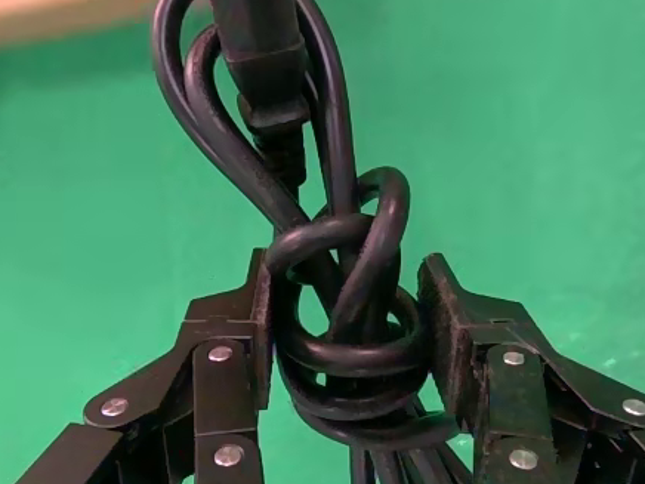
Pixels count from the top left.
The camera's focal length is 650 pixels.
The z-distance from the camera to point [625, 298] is 0.279 metres.
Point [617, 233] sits 0.277 metres from the camera.
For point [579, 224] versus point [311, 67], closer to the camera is point [311, 67].
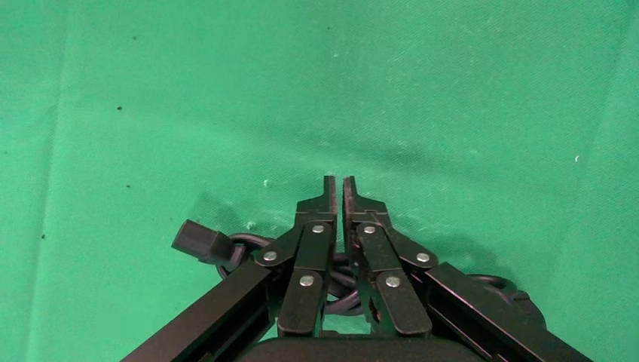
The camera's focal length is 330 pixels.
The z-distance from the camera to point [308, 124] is 0.207 metres.
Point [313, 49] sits 0.203 metres from the camera.
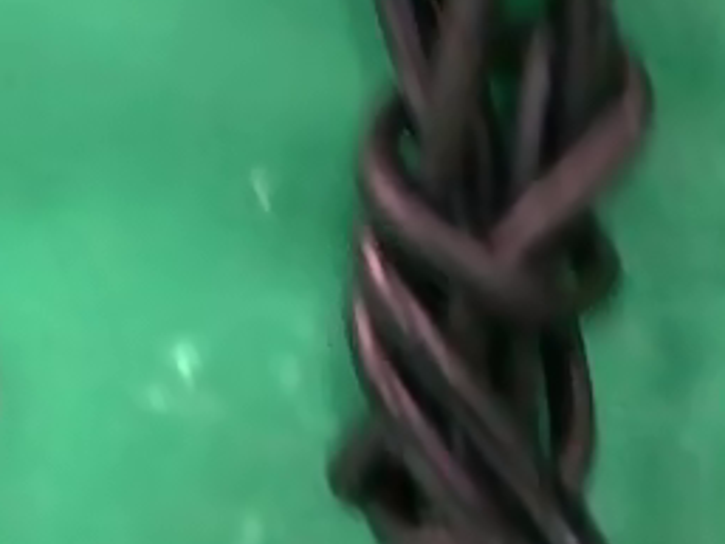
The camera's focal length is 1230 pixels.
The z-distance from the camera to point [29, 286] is 0.198 metres.
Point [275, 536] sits 0.203 metres from the camera.
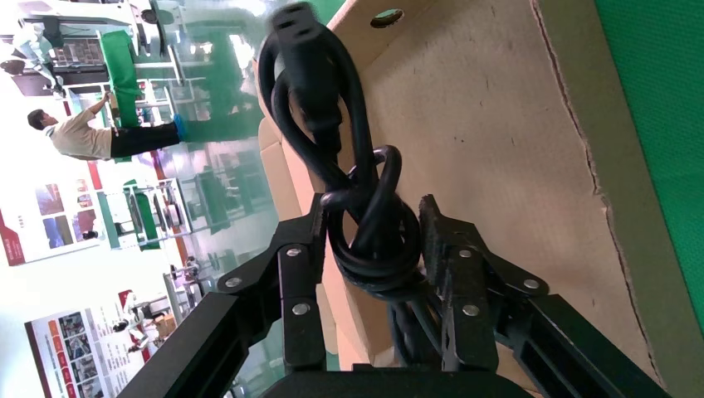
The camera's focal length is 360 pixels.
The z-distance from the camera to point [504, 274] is 0.115 metres.
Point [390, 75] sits 0.239 metres from the camera.
